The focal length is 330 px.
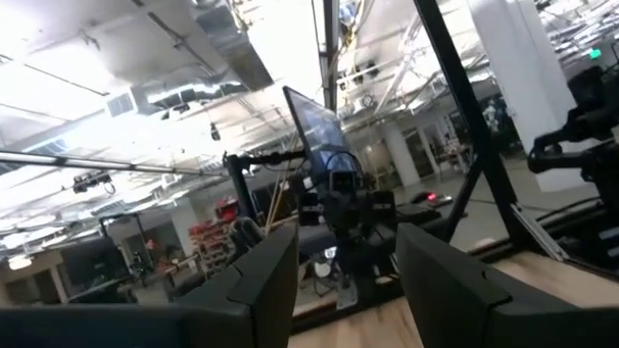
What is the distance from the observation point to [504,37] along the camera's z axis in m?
3.331

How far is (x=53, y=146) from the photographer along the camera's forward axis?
402.5 cm

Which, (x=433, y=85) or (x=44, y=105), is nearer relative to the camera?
(x=44, y=105)

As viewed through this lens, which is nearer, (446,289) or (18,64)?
(446,289)

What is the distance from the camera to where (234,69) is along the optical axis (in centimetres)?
379.0

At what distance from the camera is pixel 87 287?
11.767 feet

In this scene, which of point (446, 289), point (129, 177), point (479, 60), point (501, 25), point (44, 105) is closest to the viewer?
point (446, 289)

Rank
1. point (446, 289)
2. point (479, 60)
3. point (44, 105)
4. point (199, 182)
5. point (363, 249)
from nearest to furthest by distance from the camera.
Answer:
point (446, 289), point (363, 249), point (44, 105), point (479, 60), point (199, 182)

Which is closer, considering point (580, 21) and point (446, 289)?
point (446, 289)

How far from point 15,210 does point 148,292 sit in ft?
8.036

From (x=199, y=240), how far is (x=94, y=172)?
5.970 ft

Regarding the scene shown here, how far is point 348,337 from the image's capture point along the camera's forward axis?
636 mm

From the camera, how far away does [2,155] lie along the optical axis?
12.478 ft

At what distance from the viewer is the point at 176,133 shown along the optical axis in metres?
4.720

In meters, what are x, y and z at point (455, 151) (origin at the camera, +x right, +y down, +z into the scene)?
(2.281, -0.351, 5.111)

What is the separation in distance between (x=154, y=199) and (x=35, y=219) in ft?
5.103

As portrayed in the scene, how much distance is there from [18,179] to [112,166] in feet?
3.679

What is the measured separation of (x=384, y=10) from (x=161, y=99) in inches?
109.86

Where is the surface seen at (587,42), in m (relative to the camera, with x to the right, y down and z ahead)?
(4.020, -1.903, 4.646)

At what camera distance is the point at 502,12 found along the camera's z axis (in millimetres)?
3292

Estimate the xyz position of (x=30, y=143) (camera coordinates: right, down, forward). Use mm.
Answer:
(-3249, -355, 3908)

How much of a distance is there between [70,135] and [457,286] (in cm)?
482.9

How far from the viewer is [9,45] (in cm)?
290.4
